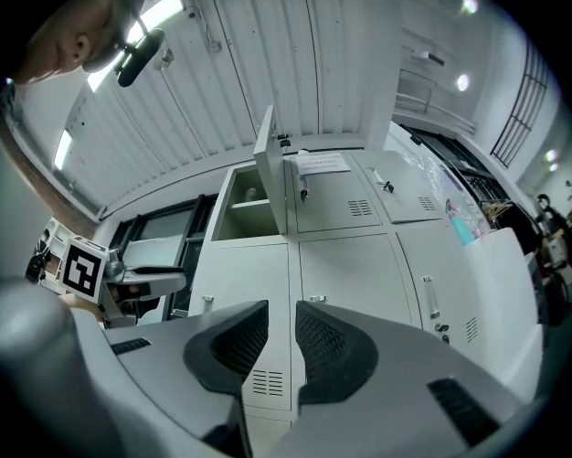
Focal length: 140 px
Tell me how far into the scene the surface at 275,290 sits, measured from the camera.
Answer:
0.32 m
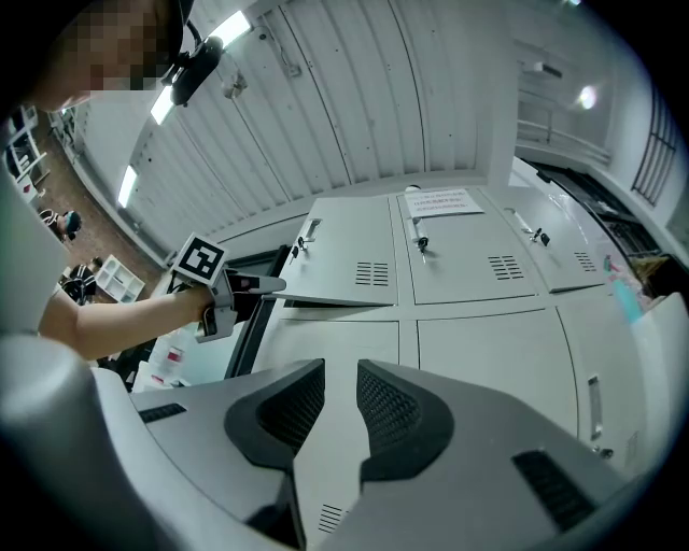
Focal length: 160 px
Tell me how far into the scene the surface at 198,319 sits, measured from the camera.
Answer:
0.20 m
